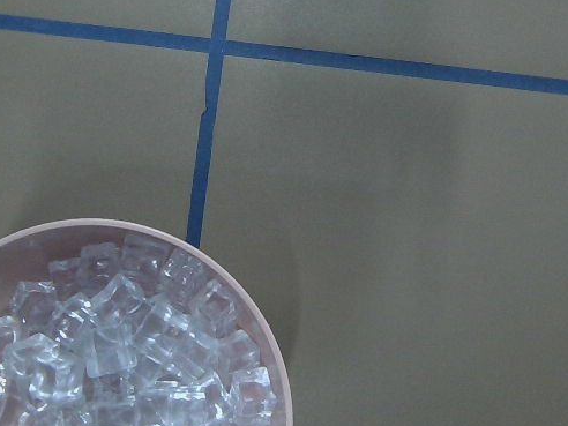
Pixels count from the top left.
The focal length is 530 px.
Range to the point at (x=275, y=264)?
about 35.9 cm
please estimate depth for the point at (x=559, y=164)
about 36.4 cm
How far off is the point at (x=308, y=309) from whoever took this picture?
about 35.9 cm
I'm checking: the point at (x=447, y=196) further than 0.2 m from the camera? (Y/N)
Y
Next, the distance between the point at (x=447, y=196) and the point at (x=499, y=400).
about 14.0 cm
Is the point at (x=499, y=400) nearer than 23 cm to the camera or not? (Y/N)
N
